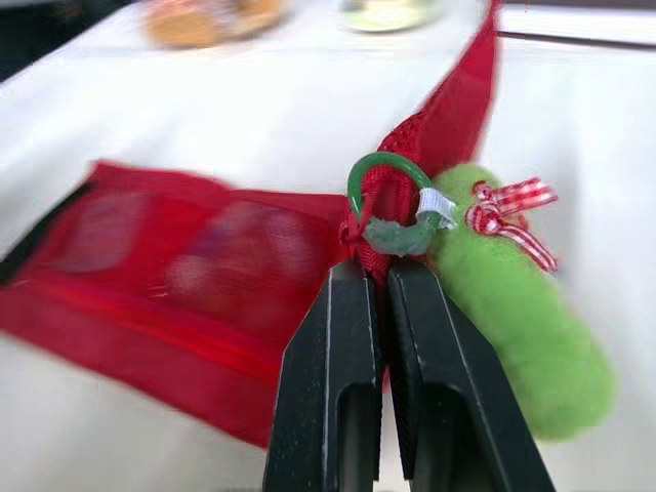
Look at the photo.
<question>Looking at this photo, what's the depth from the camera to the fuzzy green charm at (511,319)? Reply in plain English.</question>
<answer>The distance between the lens and the fuzzy green charm at (511,319) is 3.5 in.</answer>
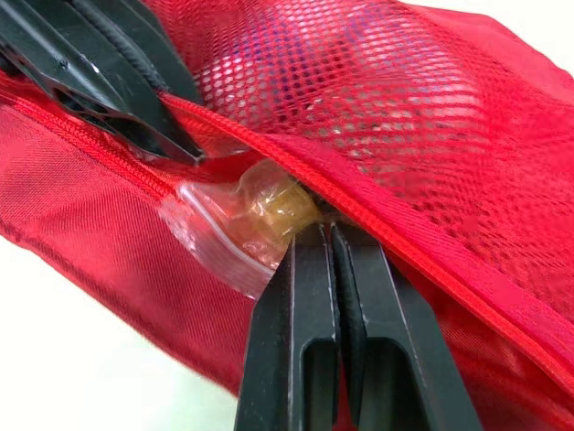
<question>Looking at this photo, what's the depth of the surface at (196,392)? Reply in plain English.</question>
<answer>The distance between the lens and the surface at (196,392) is 3.8 in.</answer>
